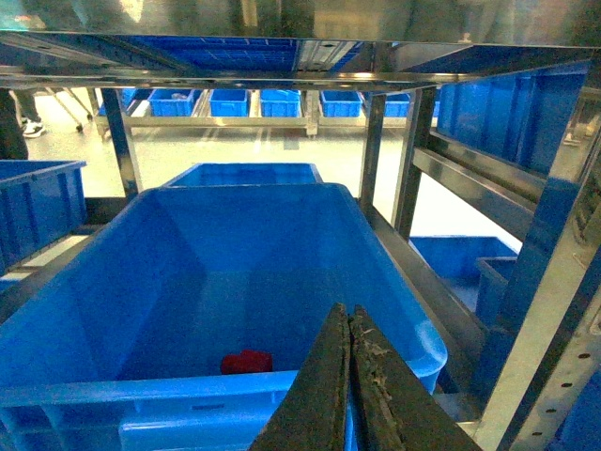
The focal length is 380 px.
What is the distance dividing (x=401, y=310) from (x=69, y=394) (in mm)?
242

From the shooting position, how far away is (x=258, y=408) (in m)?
0.23

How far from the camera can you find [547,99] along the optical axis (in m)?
0.57

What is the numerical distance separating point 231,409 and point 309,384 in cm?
18.7

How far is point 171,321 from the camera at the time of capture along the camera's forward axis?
0.56 meters

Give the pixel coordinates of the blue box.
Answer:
[104,387]

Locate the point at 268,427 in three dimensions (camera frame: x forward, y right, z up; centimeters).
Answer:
(6.1, -0.6, -3.1)

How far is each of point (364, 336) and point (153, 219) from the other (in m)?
0.57

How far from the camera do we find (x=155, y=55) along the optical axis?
46.3cm

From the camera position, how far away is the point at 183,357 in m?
0.50

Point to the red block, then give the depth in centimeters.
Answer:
[246, 361], 43.6 centimeters

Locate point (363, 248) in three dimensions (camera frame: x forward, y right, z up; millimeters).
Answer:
(454, 70, -17)

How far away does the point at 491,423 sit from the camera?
43.1 cm

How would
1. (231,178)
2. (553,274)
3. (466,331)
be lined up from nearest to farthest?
(553,274)
(466,331)
(231,178)

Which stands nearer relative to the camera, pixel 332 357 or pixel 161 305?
pixel 332 357

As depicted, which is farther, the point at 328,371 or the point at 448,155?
the point at 448,155

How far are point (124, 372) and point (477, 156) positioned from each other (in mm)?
703

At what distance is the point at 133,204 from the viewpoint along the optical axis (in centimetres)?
54.1

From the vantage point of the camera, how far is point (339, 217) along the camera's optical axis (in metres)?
0.61
